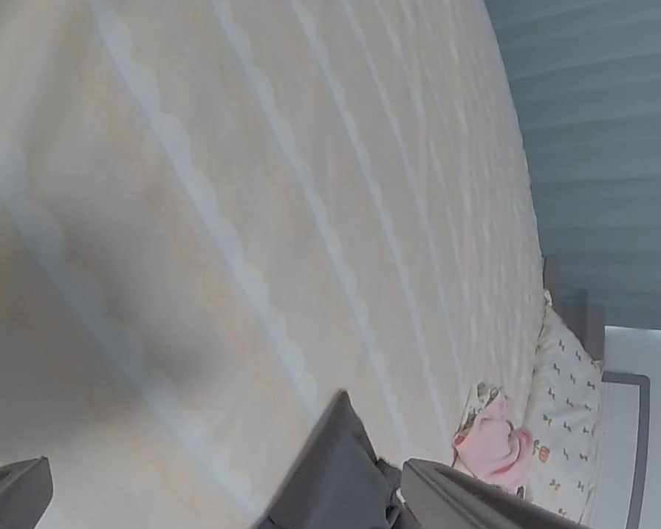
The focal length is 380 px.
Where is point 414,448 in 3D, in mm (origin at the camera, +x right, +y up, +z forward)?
(101, -201, 409)

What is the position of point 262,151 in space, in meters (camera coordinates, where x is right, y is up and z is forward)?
(-0.037, 0.065, 0.214)

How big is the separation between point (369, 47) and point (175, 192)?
256 millimetres

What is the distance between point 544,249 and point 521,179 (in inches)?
30.59

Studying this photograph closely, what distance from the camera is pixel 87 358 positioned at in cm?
12.8

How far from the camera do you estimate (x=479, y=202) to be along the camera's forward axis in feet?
2.006

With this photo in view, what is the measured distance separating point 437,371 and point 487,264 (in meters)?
0.269

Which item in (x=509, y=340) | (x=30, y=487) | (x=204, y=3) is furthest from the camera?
(x=509, y=340)

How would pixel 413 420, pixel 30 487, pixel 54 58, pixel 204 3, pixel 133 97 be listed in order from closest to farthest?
1. pixel 30 487
2. pixel 54 58
3. pixel 133 97
4. pixel 204 3
5. pixel 413 420

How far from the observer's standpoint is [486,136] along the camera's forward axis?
68.8 cm

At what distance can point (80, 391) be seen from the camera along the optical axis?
125 millimetres

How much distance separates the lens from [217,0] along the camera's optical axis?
0.186 meters

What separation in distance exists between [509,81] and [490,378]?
112.5 cm

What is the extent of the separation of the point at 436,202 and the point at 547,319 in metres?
1.175

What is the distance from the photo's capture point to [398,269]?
35.4 centimetres

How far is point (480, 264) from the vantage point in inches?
23.76

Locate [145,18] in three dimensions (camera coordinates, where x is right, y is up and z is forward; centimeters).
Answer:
(-8.0, 11.9, 14.9)

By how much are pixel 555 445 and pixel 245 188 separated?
4.172 feet

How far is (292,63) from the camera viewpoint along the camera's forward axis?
0.782 ft

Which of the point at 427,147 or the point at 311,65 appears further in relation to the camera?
the point at 427,147

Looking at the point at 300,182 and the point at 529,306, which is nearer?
the point at 300,182

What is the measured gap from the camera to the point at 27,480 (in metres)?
0.059
